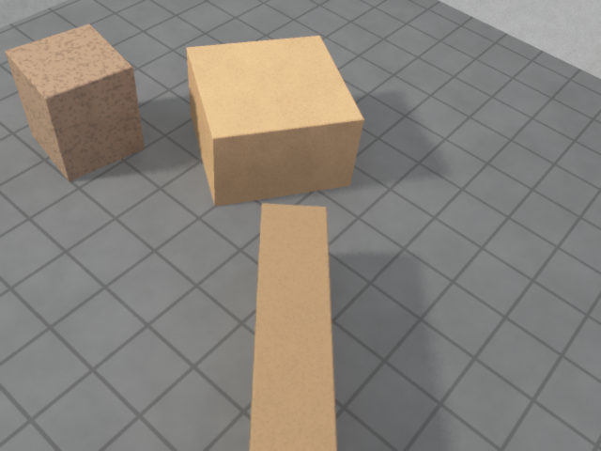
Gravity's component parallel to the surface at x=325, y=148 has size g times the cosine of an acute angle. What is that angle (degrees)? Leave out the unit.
0
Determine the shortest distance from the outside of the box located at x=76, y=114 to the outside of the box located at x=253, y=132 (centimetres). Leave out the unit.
5
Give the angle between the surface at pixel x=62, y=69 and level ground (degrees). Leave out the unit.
0
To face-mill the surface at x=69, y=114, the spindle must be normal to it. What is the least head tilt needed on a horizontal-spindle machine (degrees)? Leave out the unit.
0
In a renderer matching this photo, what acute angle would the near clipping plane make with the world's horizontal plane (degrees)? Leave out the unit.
40
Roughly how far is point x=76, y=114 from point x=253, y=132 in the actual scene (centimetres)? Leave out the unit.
15
